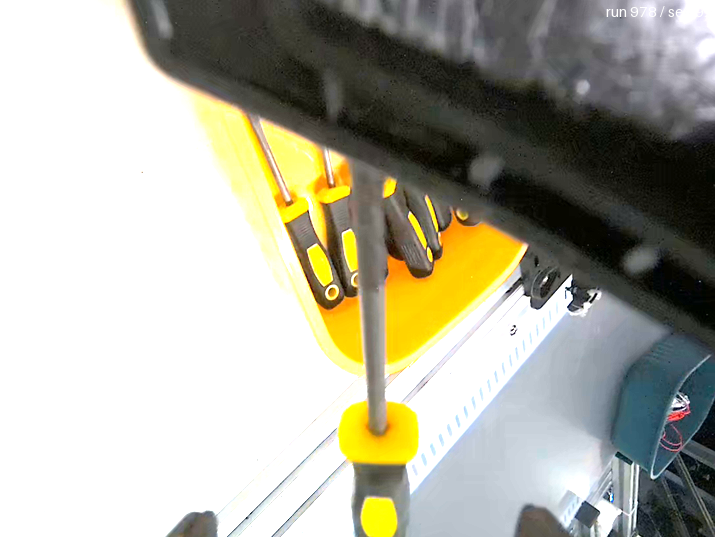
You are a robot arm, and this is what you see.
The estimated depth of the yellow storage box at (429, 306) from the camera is 24.2 cm.
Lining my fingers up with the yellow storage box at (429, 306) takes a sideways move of 3.1 cm to the right.
